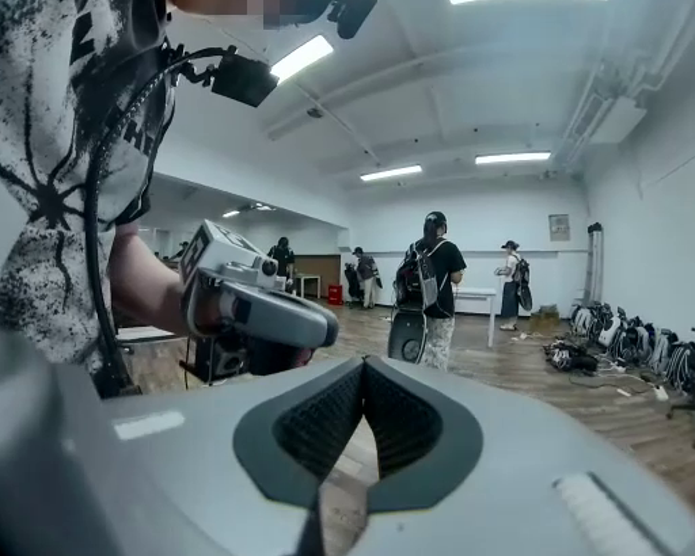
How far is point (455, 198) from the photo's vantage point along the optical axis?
4126 mm

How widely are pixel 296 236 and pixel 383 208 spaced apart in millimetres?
2743

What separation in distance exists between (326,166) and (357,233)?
2.026 metres

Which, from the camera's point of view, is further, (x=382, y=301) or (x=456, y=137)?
(x=382, y=301)

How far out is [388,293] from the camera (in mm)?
5318

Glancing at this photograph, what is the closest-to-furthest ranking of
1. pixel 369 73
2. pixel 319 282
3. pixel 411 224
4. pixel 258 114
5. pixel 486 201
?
pixel 369 73 < pixel 258 114 < pixel 486 201 < pixel 411 224 < pixel 319 282

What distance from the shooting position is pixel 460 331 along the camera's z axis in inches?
126.97

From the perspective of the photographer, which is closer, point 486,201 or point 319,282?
point 486,201

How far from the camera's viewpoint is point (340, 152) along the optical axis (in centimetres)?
396.3

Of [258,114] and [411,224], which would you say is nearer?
[258,114]

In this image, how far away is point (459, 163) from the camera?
3633 millimetres

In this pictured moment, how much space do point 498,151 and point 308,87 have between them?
348.8 centimetres

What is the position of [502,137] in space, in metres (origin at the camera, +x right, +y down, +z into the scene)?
(2.745, -2.478, 2.544)

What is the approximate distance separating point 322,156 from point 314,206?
1177mm

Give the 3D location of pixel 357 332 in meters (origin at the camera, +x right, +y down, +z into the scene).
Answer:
(0.156, 0.890, 3.277)

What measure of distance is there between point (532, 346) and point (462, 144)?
11.923 feet

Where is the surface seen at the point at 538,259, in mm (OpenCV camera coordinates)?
(3985, -301, 3257)

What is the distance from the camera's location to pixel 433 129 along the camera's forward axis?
9.359ft

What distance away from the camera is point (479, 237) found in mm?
3926

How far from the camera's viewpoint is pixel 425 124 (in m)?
2.760

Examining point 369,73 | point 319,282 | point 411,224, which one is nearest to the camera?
point 369,73

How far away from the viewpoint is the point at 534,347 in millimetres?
2136

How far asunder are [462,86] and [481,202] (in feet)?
8.656
